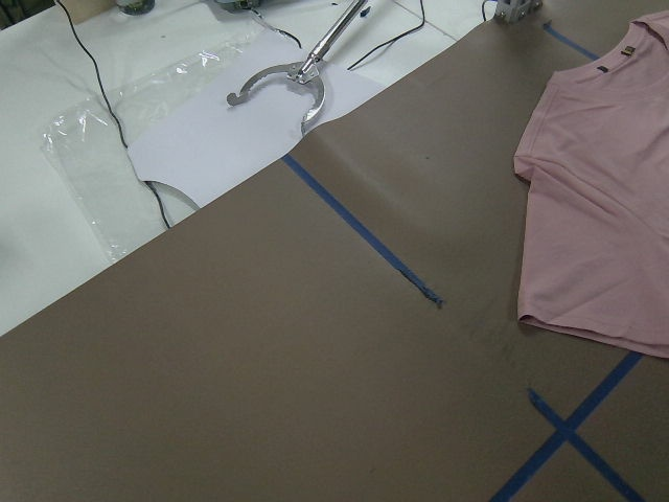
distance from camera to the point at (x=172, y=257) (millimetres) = 507
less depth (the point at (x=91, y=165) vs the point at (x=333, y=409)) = point at (x=333, y=409)
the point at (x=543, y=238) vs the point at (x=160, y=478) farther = point at (x=543, y=238)
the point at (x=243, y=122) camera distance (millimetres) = 737
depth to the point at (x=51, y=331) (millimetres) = 472
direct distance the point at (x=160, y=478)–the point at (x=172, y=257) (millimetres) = 211
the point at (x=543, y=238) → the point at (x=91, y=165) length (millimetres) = 620
